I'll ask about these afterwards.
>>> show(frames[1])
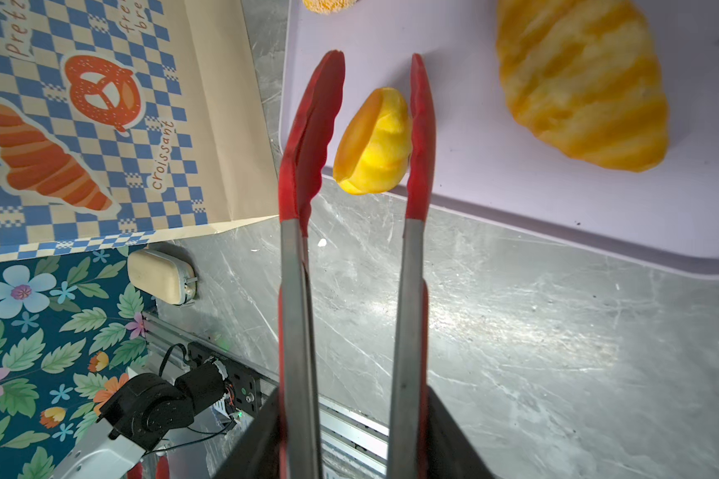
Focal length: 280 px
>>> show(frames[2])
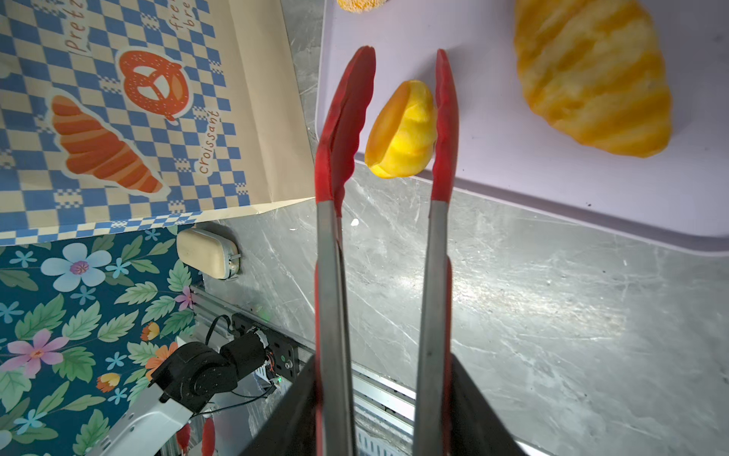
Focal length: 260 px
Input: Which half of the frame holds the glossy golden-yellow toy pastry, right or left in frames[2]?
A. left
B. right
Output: B
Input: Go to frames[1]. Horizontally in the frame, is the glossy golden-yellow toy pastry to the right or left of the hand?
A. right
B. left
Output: A
